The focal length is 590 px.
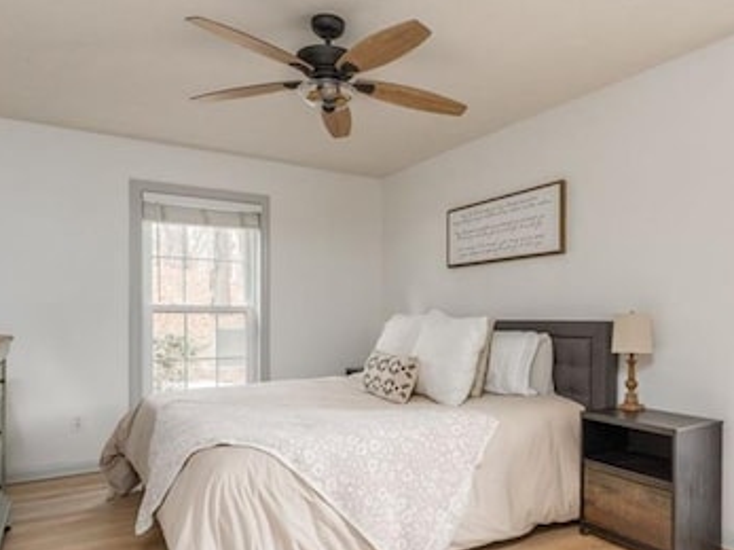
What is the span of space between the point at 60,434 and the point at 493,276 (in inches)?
127

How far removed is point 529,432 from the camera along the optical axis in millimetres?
2792

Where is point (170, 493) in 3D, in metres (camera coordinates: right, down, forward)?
(-0.75, 0.85, 2.31)

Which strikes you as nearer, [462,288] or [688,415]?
[688,415]

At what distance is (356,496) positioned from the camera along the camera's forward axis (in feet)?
7.51

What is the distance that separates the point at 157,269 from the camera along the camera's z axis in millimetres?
4662

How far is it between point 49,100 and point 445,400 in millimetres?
2941

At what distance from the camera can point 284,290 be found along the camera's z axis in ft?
16.6

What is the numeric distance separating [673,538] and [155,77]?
3.45 meters

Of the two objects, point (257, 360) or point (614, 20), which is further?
point (257, 360)

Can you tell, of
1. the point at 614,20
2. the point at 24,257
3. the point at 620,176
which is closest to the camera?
the point at 614,20

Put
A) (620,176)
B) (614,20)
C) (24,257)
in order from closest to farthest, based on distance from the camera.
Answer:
(614,20), (620,176), (24,257)

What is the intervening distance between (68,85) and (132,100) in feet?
1.06

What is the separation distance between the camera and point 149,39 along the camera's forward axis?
9.75ft

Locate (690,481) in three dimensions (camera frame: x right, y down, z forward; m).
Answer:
(1.45, 0.92, 2.40)

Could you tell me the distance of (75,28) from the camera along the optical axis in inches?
114

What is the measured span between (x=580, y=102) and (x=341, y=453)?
2513 millimetres

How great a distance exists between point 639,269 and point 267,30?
7.20 feet

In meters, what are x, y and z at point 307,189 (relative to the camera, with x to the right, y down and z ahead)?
(-0.47, -0.71, 5.24)

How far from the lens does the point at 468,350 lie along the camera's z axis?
3.20 m

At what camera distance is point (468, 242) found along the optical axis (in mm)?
4390

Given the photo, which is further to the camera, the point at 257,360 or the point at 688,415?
the point at 257,360

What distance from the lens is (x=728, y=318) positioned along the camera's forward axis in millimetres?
2570
